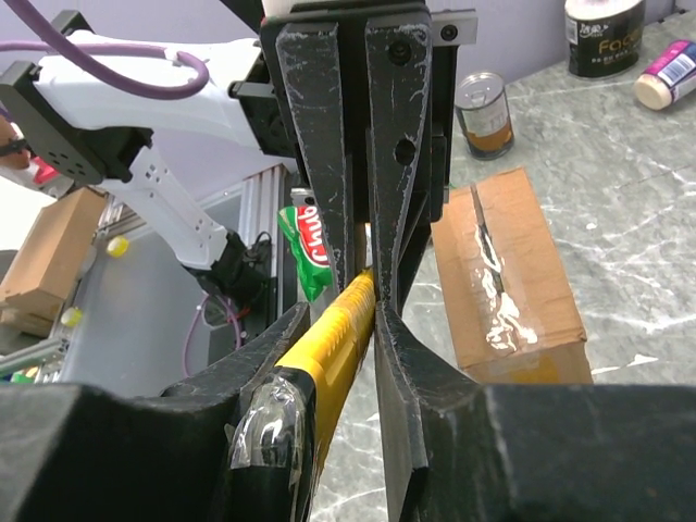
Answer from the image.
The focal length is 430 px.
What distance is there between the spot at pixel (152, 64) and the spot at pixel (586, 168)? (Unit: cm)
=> 54.6 cm
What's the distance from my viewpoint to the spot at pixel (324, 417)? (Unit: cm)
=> 8.6 cm
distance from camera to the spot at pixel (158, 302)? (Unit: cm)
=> 82.9 cm
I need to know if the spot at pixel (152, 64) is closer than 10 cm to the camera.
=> nope
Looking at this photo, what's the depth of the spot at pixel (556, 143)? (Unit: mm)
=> 632 mm
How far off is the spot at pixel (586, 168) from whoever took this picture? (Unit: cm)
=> 58.8 cm
